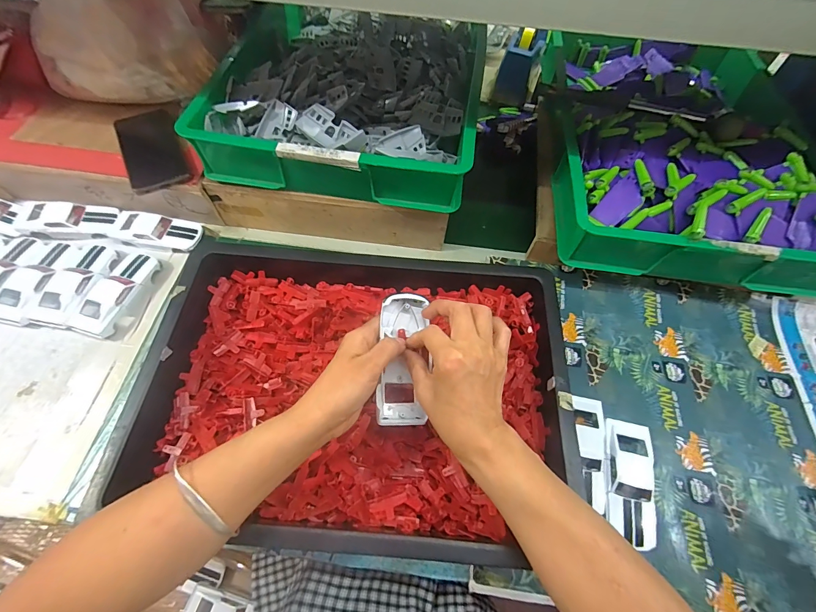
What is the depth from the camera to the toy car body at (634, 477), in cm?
41.0
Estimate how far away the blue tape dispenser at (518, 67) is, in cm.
75.9
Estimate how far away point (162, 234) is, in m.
0.55
